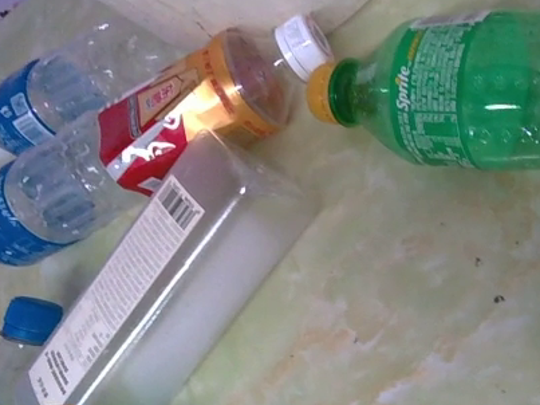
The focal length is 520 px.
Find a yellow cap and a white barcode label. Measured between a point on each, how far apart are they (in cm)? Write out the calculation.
Yellow cap: at (322, 93), depth ≈ 24.6 cm
White barcode label: at (144, 288), depth ≈ 23.3 cm
Gap in the image plane ≈ 12.1 cm
Depth gap = 24.6 − 23.3 = 1.3 cm
Distance = √(gap in the image plane² + depth gap²) = √(12.1² + 1.3²) = 12.2 cm
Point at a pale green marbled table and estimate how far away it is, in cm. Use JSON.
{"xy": [465, 342], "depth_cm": 21.4}
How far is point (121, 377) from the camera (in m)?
0.241
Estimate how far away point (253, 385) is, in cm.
25.9
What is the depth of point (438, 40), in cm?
19.1
